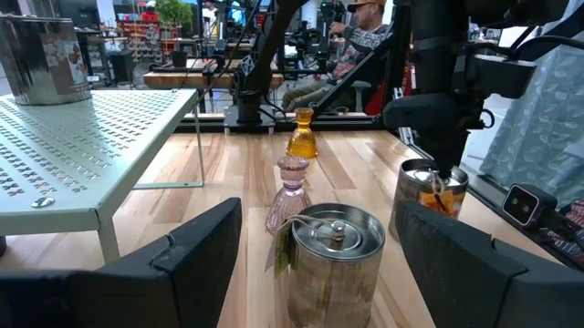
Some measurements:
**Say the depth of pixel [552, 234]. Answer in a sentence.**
That's 39.4cm.

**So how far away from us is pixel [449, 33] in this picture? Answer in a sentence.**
It's about 29.1cm away.

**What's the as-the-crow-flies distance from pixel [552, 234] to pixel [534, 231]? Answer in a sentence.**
That's roughly 1.9cm.

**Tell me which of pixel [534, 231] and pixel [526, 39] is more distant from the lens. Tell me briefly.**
Pixel [534, 231], I'd say.

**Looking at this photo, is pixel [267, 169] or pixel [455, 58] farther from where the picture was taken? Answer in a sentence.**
Pixel [267, 169] lies farther out.

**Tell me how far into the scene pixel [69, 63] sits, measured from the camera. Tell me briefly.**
Somewhere near 37.2cm.

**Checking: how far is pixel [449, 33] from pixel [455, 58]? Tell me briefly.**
Straight line: 2.6cm.

